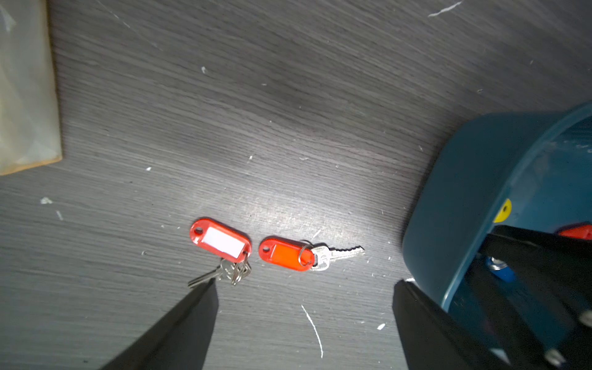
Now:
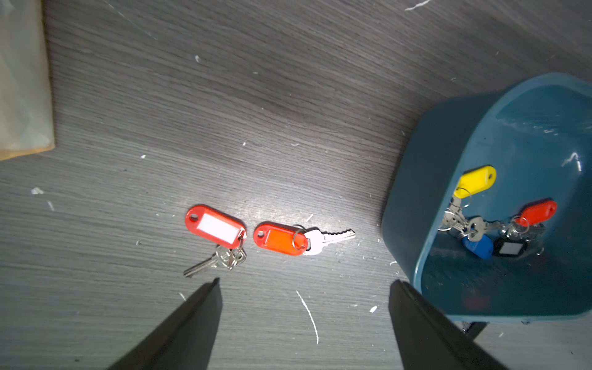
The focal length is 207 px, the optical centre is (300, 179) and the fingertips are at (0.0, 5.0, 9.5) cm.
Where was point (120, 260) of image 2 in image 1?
[126, 269]
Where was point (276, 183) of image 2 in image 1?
[283, 198]
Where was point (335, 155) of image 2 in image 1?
[346, 170]
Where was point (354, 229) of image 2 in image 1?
[363, 246]
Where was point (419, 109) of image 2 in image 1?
[440, 123]
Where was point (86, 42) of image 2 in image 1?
[92, 53]
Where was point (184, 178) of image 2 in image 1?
[189, 190]
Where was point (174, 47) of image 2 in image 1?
[180, 57]
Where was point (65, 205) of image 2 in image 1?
[73, 215]
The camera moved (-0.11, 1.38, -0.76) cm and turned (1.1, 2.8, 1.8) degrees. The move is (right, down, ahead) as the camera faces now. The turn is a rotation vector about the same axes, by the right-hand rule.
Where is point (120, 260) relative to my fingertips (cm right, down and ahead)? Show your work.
Same point in image 1: (126, 269)
Lens distortion: small
Without the rotation = (126, 269) rotated by (-1.1, -2.8, -1.8) degrees = (109, 284)
Parallax in y = 284 - 260 = 24 px
Pixels from centre = 284 - 179 = 105 px
Depth = (focal length × move down - pixels from centre × move ahead) / parallax = (207 × 1.38 - 105 × (-0.76)) / 24 = (285.66 - (-79.8)) / 24 = 365.46 / 24 = 15.2 cm
Right of the camera ≈ -13.3 cm
Down from the camera ≈ 5.6 cm
From the fingertips = (right, down, depth) - fingertips = (-13.3, 5.6, 15.2) - (0.0, 5.0, 9.5) = (-13.3, 0.6, 5.7) cm
If I closed now, would that point be between the fingertips? no
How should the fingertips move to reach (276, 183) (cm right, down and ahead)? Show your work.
Same point in image 1: (283, 198)
Lens distortion: small, but non-square pixels can throw off triangulation
Estimated depth ≈ 16.7 cm
Right of the camera = (x - centre x) × depth / focal length = (276 - 300) × 16.7 / 207 = -1.9 cm
Down from the camera = (y - centre y) × depth / focal length = (183 - 179) × 16.7 / 207 = 0.3 cm
From the fingertips = (right, down, depth) - fingertips = (-1.9, 0.3, 16.7) - (0.0, 5.0, 9.5) = (-1.9, -4.7, 7.2) cm
If I closed now, would that point be between the fingertips? no
